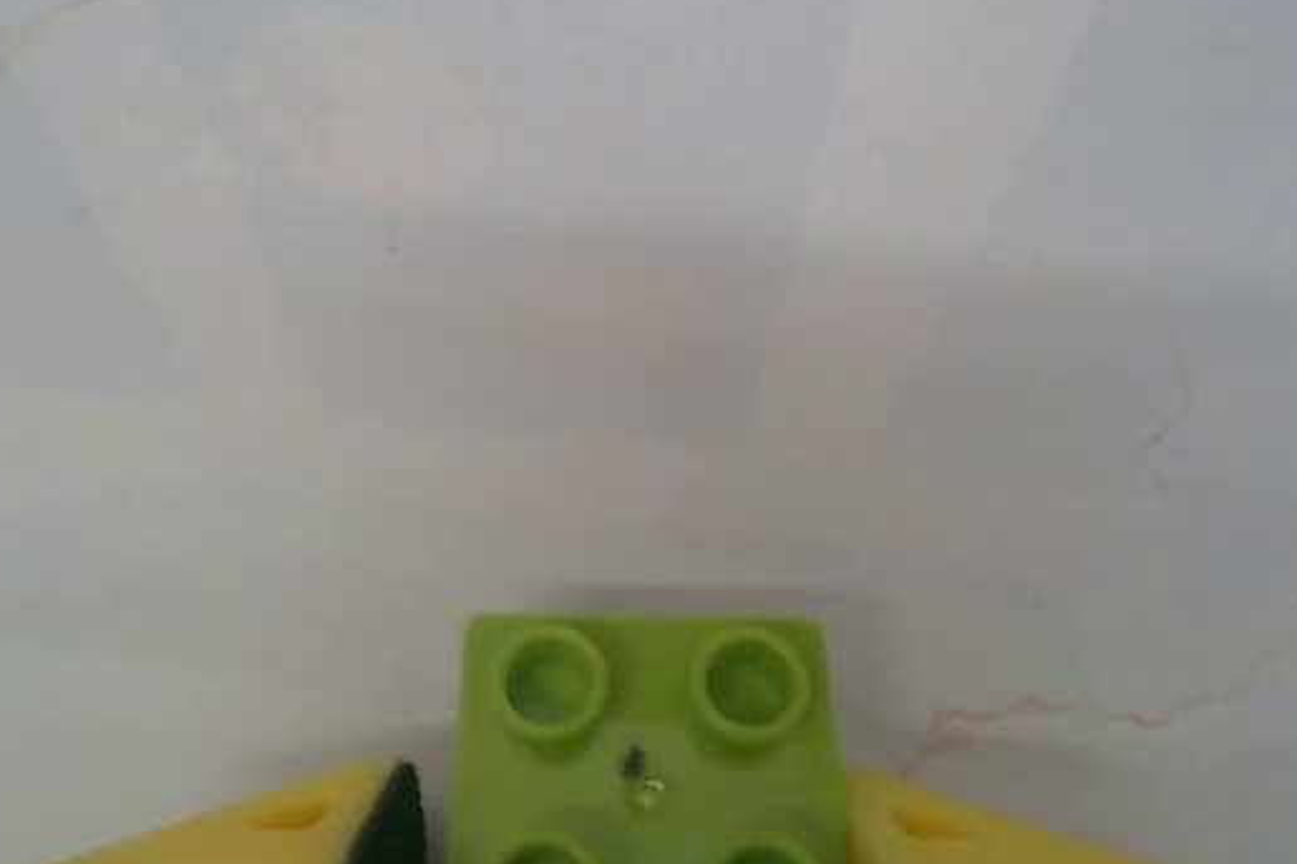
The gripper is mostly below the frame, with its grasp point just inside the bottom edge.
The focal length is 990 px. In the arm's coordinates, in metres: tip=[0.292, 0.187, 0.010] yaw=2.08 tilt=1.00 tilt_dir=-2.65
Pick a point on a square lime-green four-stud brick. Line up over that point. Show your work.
Square lime-green four-stud brick: pixel (653, 819)
Going straight down, the gripper lands at: (614, 822)
Gap right in the picture ≈ 0.003 m
Gap up in the picture ≈ -0.003 m
Picture right, in the arm's axes = (cos(yaw), sin(yaw)) = (cos(2.08), sin(2.08)) = (-0.487, 0.873)
Picture up, in the arm's axes = (-sin(yaw), cos(yaw)) = (-0.873, -0.487)
Move = gap right × picture right + gap up × picture up = 0.003 × (-0.487, 0.873) + (-0.003) × (-0.873, -0.487) = (0.001, 0.004) m
Target = tip + move = (0.292, 0.187) + (0.001, 0.004) = (0.293, 0.191) m
Distance to move = √(0.001² + 0.004²) = 0.004 m
Lined up before moving (within 0.02 m)? 0.004 < 0.02, so yes
